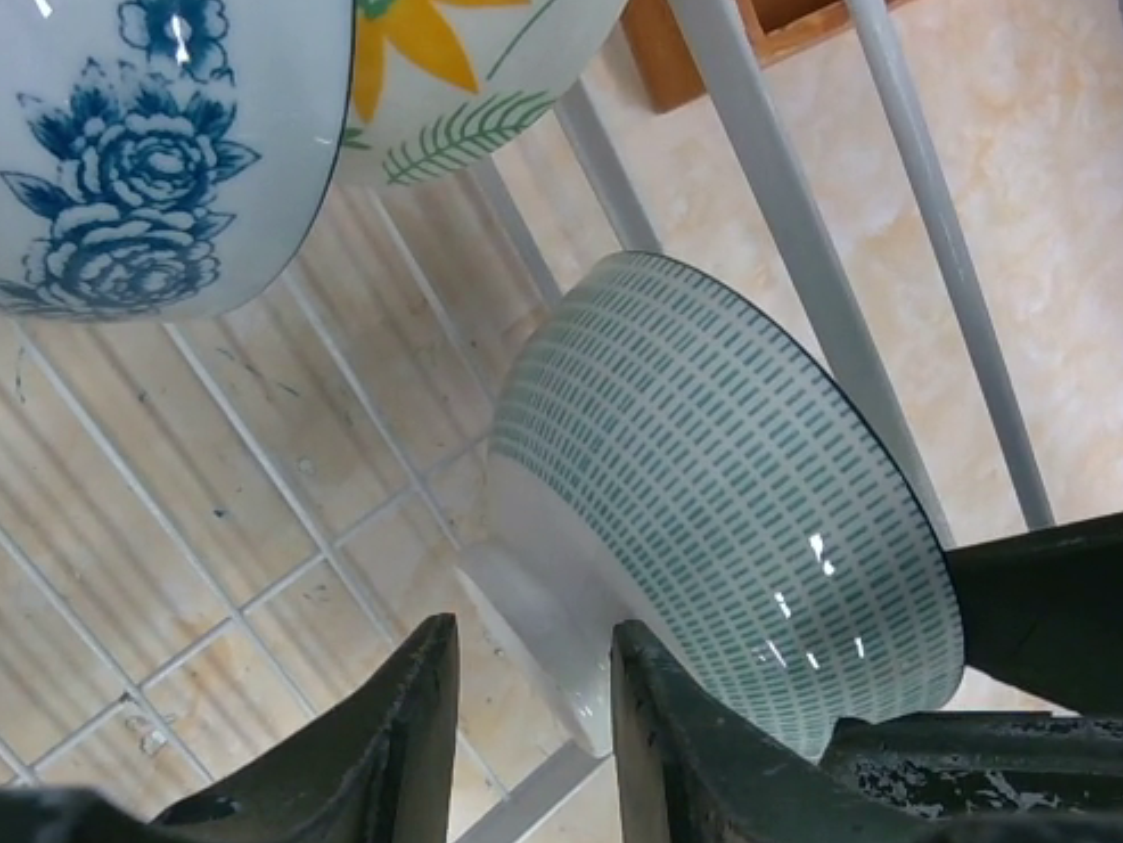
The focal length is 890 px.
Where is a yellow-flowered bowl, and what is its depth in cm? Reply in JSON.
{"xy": [461, 62], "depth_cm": 14.4}
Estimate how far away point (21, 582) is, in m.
0.22
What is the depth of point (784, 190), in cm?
17.3
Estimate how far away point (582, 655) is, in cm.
15.8
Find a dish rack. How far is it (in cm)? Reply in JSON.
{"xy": [233, 629], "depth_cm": 24.5}
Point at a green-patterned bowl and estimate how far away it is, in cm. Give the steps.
Position in the image: (689, 484)
Endpoints: (533, 671), (857, 416)
Size in pixels = √((857 − 533)² + (671 − 416)²) = 412 px
Real size ≈ 7.0 cm
Depth = focal length × real size ÷ size in pixels = 890 × 7.0 ÷ 412 = 15.1 cm
